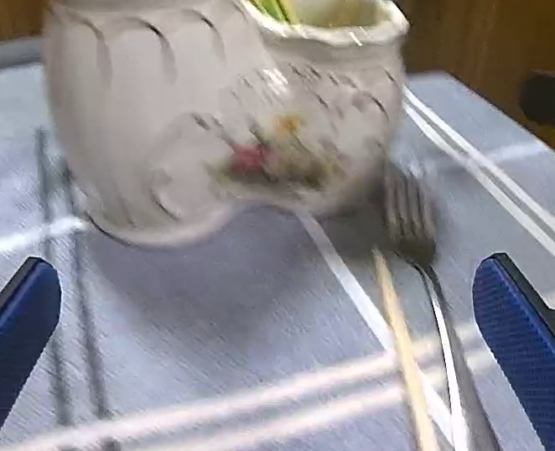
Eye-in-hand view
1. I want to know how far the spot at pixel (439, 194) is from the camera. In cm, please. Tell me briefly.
Looks like 28.3 cm.
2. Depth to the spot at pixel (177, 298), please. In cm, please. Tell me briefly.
Roughly 22.1 cm.
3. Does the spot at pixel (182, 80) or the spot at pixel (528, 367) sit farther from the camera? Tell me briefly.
The spot at pixel (182, 80) is deeper.
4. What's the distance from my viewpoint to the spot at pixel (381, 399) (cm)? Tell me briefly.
It's about 18.7 cm away.
